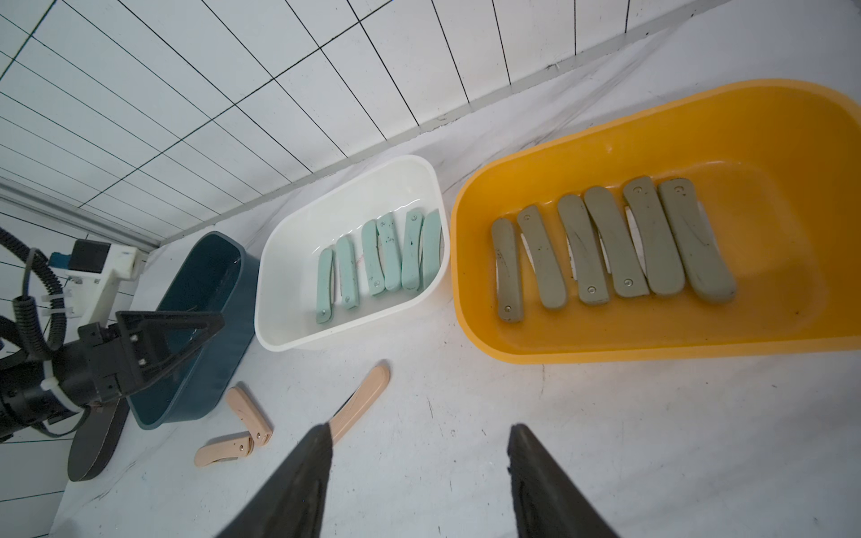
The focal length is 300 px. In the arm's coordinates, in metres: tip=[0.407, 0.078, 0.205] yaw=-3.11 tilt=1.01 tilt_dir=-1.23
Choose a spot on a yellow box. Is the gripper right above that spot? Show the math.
Yellow box: at (652, 139)
Spot straight below the gripper: (521, 437)
Error right in the image ≈ 0.136 m
Error up in the image ≈ 0.197 m
Image right, in the arm's axes = (cos(yaw), sin(yaw)) = (cos(-3.11), sin(-3.11)) = (-1.000, -0.032)
Image up, in the arm's axes = (-sin(yaw), cos(yaw)) = (0.032, -1.000)
Move = error right × image right + error up × image up = 0.136 × (-1.000, -0.032) + 0.197 × (0.032, -1.000) = (-0.130, -0.201) m
New position = tip + move = (0.407, 0.078) + (-0.130, -0.201) = (0.277, -0.123) m
Distance to move = √((-0.130)² + (-0.201)²) = 0.239 m
Lined up (within 0.02 m)? 0.239 ≥ 0.02, so no
